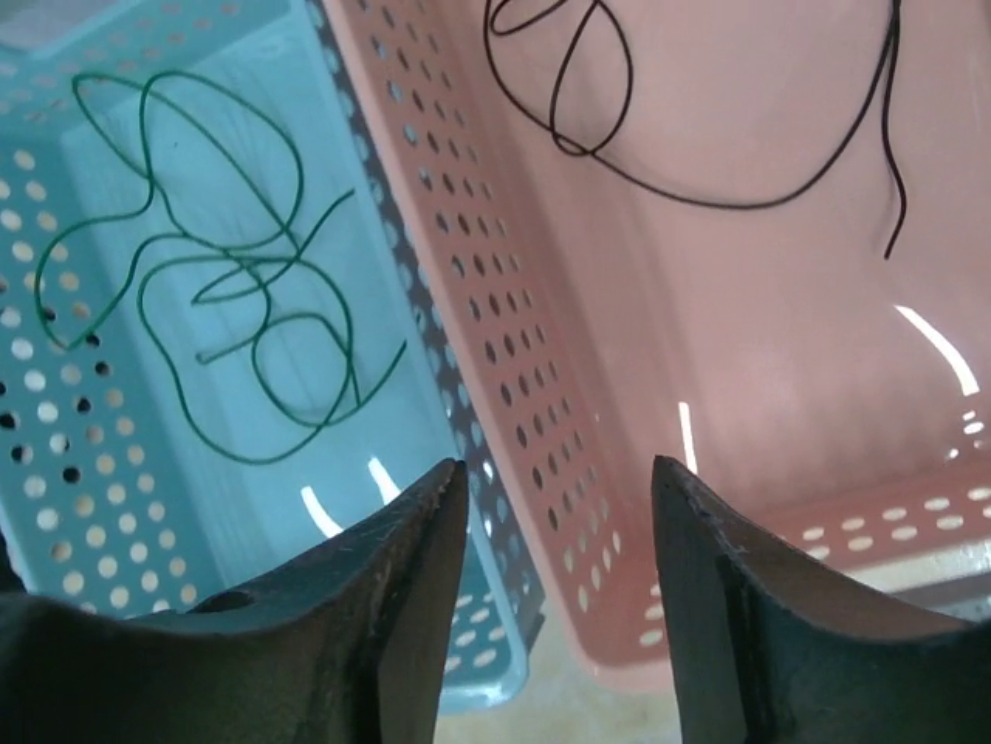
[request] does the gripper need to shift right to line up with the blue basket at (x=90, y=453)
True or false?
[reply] false
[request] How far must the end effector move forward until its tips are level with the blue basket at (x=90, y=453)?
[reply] 91 millimetres
